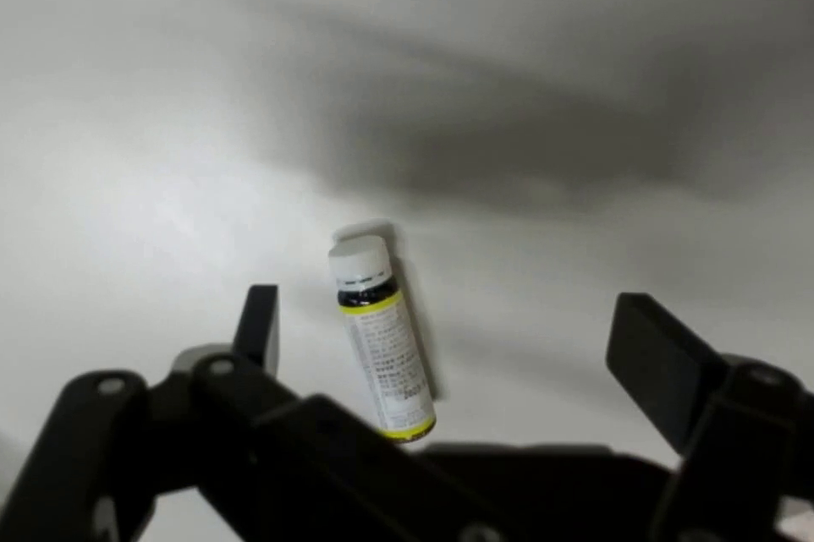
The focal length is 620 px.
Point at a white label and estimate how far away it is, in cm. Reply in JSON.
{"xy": [380, 327], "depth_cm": 22.3}
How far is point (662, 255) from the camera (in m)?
0.230
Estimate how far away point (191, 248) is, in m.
0.241
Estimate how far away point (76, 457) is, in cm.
9.0
